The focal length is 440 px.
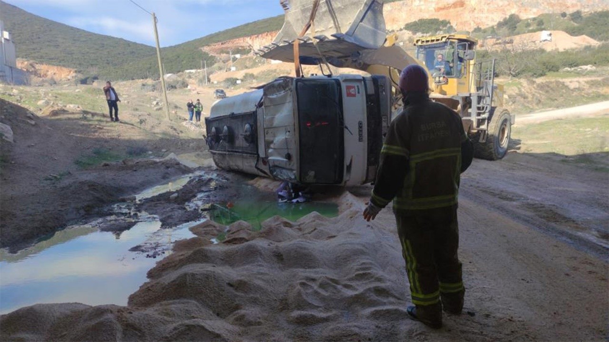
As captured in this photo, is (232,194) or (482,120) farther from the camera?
(482,120)

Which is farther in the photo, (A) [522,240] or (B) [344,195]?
(B) [344,195]

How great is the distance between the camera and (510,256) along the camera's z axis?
454 centimetres

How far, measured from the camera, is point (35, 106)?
62.5 feet

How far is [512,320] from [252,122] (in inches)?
255

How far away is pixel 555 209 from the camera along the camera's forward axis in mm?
6793

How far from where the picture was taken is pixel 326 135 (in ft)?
22.9

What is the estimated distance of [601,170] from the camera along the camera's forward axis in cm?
1085

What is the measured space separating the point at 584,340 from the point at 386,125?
4.74 meters

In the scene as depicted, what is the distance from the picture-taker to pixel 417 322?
117 inches

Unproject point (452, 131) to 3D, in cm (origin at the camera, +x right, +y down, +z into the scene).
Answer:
(100, -27, 300)

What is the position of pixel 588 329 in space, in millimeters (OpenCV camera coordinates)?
(1918, 1075, 2984)

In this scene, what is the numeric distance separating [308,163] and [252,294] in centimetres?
385

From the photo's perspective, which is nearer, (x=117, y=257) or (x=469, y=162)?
(x=469, y=162)

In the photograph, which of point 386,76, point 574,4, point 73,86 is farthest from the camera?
point 574,4

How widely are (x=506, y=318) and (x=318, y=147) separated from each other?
434cm

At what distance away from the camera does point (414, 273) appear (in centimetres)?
298

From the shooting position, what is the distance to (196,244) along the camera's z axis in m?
5.40

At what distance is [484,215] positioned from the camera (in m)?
6.37

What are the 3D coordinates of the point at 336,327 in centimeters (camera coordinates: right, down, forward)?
(21, 104, 292)

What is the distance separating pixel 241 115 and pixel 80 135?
9.05 metres

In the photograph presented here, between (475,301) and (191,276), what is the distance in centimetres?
221

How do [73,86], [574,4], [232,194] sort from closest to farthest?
1. [232,194]
2. [73,86]
3. [574,4]
